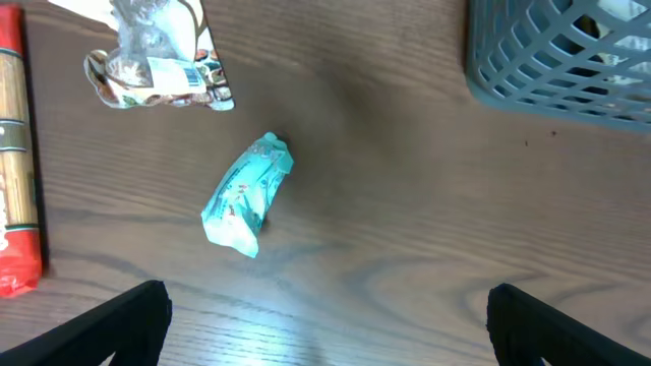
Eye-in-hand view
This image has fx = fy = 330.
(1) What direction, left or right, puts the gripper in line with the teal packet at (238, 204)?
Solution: Left, that's it.
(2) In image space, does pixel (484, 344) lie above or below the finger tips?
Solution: In the picture, pixel (484, 344) is below the finger tips.
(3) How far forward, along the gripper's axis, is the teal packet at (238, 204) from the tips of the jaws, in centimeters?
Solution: Approximately 18 cm.
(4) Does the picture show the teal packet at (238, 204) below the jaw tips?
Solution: No.
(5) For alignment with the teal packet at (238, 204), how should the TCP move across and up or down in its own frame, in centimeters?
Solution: It's 8 cm left and 7 cm down.
